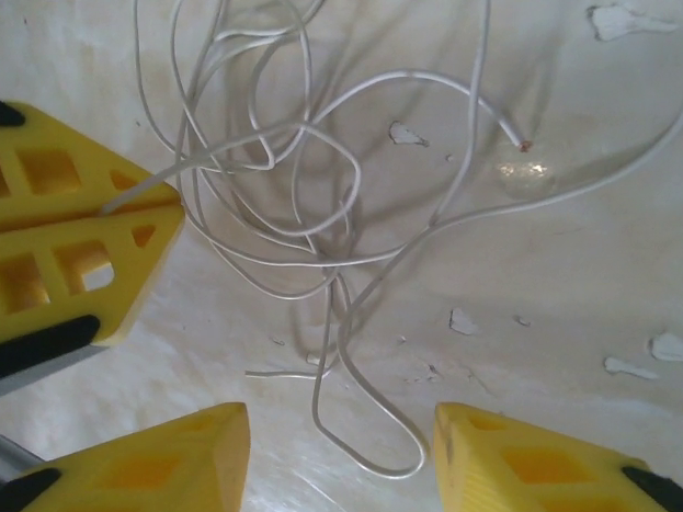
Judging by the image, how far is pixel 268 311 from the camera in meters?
0.157

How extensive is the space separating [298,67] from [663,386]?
128 millimetres

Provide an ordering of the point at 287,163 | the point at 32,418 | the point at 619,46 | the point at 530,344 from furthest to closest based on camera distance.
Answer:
the point at 32,418 > the point at 287,163 > the point at 530,344 > the point at 619,46

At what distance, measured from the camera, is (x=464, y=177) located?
112mm

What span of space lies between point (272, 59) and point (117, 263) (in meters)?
0.080

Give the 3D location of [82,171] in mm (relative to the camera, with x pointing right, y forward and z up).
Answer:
(-57, 94, 19)

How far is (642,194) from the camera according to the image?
9.4 cm

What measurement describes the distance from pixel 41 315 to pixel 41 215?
0.067ft

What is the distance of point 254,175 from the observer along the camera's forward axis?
0.484 ft

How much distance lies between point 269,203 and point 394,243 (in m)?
0.047

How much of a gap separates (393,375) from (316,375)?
0.030 meters

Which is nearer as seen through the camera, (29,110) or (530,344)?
(29,110)

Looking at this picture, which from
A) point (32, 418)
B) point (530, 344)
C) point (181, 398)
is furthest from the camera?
point (32, 418)

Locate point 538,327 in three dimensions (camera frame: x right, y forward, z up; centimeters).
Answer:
(5.1, 11.0, -1.8)

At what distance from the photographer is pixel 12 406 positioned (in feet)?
0.980

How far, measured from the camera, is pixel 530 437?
7.3cm

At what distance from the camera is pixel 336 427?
15.1 cm

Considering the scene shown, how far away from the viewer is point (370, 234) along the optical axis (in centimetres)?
13.0

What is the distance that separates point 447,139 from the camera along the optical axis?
0.370 ft

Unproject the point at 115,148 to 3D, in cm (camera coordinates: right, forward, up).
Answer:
(-9.7, 18.3, 4.6)

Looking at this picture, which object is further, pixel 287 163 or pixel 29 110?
pixel 287 163

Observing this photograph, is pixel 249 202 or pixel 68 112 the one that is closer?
pixel 249 202

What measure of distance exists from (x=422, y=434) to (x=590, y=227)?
0.078 meters
